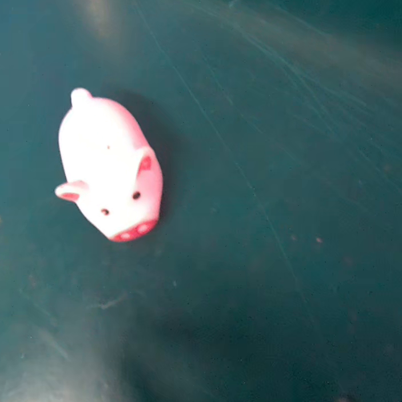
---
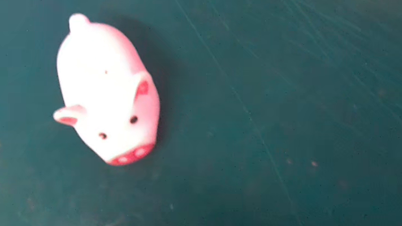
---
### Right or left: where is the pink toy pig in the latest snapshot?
left

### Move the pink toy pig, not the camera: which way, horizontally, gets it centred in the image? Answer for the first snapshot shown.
right

